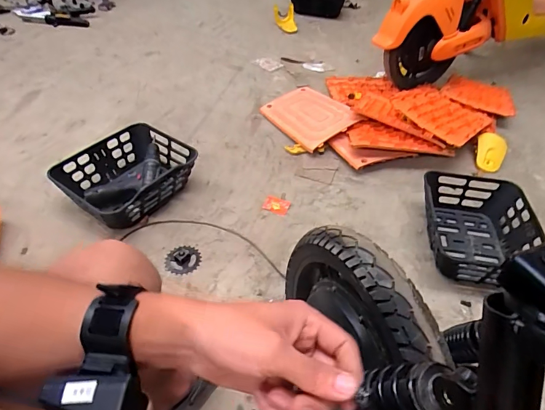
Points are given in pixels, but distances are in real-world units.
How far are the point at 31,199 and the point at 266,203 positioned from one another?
0.67 metres

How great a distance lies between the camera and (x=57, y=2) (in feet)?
7.15

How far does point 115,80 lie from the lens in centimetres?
156.4

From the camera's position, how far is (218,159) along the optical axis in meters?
1.28

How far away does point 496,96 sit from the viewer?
1.50 meters

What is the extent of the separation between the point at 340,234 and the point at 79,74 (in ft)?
4.93

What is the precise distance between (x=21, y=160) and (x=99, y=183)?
0.29 meters

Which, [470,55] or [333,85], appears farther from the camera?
[470,55]

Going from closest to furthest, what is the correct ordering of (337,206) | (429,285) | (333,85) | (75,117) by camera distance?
(429,285) → (337,206) → (75,117) → (333,85)

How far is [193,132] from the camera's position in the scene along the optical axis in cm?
136.4

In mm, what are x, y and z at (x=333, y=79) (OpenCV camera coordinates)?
(259, -534, 1626)

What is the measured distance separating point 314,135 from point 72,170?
2.430 feet

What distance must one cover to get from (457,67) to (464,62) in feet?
0.17

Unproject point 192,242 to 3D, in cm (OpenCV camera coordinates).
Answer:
(-20.7, 9.7, 100.8)

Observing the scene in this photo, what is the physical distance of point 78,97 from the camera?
145.5 centimetres

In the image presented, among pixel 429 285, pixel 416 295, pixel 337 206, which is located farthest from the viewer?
pixel 337 206

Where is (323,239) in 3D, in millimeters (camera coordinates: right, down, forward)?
(75, 50, 566)

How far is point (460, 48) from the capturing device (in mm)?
1451

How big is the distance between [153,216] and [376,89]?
1056 millimetres

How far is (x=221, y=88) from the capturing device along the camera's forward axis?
1.60m

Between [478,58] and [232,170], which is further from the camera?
[478,58]

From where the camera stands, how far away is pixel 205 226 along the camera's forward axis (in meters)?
1.04

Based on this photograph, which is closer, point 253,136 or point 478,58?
point 253,136
